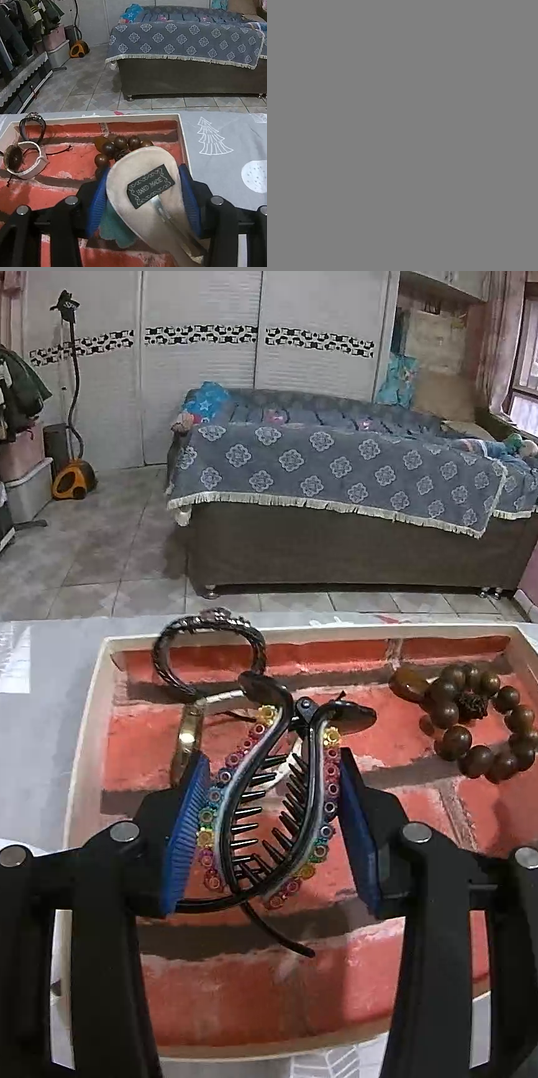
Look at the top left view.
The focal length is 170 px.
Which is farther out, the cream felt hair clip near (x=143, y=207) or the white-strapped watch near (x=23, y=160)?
The white-strapped watch.
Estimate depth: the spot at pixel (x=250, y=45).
About 105.6 cm.
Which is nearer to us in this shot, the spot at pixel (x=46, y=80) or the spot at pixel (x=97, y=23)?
The spot at pixel (x=46, y=80).
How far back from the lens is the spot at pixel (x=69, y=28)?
About 247.3 cm.
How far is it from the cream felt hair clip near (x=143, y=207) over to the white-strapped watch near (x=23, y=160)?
About 26.0 cm.
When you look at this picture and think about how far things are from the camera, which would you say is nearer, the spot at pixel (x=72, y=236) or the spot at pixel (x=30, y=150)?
The spot at pixel (x=72, y=236).
